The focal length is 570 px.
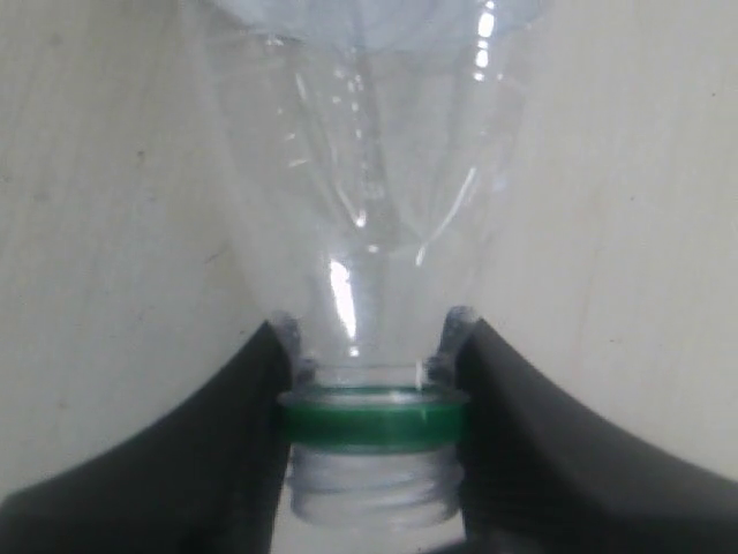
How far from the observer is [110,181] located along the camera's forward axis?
13.1cm

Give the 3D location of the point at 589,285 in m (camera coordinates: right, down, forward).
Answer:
(0.057, 0.009, 0.146)

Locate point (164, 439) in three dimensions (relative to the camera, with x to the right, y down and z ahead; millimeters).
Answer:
(-27, 25, 76)

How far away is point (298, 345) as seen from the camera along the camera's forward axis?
0.390 feet

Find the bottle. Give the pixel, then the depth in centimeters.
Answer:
[369,196], 13.5 centimeters

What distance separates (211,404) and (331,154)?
6.8cm

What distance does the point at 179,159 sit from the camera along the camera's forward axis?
13.4 centimetres

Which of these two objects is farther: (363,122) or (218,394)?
(363,122)

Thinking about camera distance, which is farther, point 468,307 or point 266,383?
point 468,307

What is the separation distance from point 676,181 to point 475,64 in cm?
6.2

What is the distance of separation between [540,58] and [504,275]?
56 mm

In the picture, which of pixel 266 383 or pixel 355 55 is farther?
pixel 355 55

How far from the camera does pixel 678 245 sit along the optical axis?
149mm

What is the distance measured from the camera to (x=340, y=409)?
0.314ft

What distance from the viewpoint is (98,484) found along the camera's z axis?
6.5cm

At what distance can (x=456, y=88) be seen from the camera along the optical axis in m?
0.139

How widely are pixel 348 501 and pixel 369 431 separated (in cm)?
1.3

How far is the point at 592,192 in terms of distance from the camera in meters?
0.146
